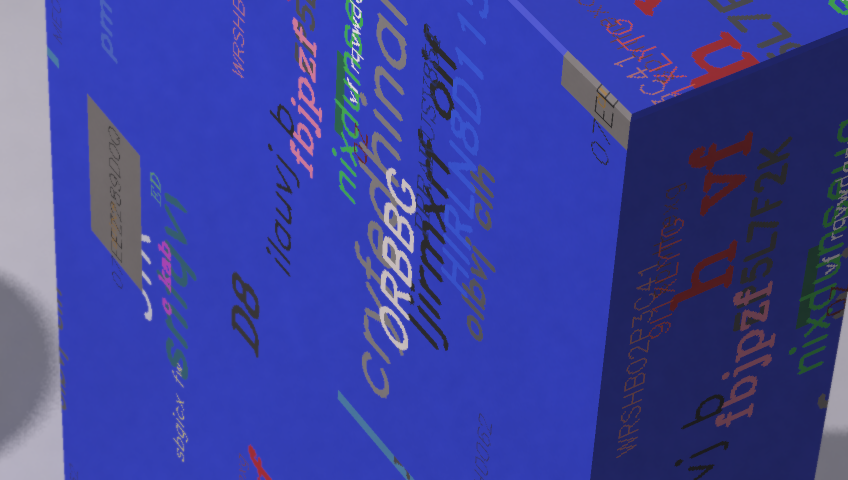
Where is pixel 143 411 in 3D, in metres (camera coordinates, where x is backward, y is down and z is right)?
(-0.807, 0.040, -0.066)

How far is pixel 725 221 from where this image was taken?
0.592 metres

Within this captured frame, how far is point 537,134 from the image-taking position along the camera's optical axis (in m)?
0.589

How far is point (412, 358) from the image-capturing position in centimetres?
66.5

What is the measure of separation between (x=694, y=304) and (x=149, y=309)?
8.25 inches

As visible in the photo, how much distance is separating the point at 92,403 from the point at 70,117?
8.8cm

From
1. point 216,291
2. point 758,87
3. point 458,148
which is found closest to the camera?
point 758,87

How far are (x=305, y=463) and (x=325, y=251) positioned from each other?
0.218 feet

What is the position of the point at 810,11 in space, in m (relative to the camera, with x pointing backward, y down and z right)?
(-0.581, -0.039, 0.065)

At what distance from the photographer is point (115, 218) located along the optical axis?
779 mm

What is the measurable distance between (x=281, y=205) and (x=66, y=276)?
0.457 feet

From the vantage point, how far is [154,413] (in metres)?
0.801

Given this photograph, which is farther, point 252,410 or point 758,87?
point 252,410

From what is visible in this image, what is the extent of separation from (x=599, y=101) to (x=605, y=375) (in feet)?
0.189

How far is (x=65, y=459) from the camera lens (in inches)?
34.23

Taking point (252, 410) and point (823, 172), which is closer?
point (823, 172)

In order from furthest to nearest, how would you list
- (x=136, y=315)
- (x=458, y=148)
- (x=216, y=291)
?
(x=136, y=315), (x=216, y=291), (x=458, y=148)

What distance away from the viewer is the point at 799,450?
2.137 ft

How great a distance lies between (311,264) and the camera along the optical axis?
0.692 m

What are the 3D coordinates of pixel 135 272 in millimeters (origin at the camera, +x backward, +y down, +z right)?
(-780, 7, -65)

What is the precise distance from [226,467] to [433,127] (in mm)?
173

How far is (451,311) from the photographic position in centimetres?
64.3

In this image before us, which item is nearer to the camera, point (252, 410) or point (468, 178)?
point (468, 178)
